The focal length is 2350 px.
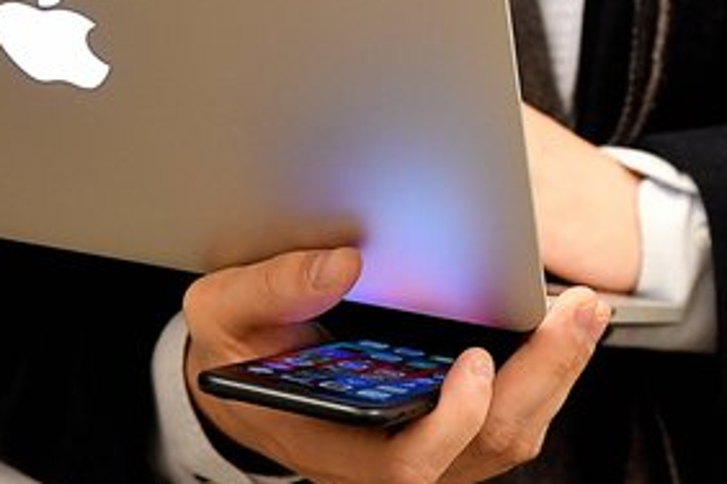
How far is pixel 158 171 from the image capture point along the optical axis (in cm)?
97

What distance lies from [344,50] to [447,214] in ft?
0.26

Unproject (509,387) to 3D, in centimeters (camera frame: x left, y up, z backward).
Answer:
(-6, -6, -96)

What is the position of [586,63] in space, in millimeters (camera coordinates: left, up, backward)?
(-112, 90, -1178)

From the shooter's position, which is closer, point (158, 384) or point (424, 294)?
point (424, 294)

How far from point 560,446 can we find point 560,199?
163 millimetres

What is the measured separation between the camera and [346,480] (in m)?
1.00

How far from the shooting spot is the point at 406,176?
3.04 feet

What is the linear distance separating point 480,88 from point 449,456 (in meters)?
0.16

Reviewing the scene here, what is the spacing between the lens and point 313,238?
3.22 ft

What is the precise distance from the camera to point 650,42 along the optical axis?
115cm

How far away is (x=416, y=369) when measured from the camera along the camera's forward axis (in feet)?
3.18

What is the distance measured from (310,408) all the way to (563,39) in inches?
13.5

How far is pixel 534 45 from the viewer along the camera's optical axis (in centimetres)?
115

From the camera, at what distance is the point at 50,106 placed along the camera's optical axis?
98 centimetres

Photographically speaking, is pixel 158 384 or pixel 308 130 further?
pixel 158 384

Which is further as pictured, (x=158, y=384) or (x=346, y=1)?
(x=158, y=384)

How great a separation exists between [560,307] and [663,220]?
18 centimetres

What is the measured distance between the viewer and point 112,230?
1.01 metres

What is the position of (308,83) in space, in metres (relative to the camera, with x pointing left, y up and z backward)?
(0.02, 0.06, -0.92)

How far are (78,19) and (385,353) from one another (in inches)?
7.5
